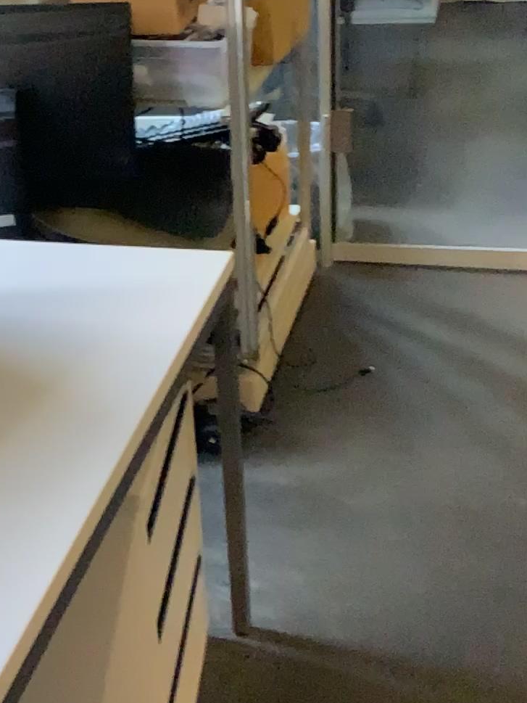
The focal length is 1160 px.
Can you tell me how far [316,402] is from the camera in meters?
2.75

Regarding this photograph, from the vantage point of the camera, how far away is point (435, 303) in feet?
10.3

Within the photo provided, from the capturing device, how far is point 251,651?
201 cm

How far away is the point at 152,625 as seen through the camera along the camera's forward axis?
5.81ft

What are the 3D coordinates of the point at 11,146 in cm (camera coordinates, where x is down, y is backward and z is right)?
(-42, -232, -51)

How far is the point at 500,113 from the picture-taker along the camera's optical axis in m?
4.48

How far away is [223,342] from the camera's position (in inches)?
107

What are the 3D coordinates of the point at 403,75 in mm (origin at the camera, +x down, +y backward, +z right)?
(-1150, -4863, 580)

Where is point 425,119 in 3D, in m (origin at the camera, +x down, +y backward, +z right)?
(-0.88, -4.43, 0.61)

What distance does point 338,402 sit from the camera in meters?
2.74

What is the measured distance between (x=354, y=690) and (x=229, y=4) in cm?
135

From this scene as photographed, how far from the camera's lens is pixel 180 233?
2.56m

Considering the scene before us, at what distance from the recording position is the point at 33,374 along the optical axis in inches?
55.9
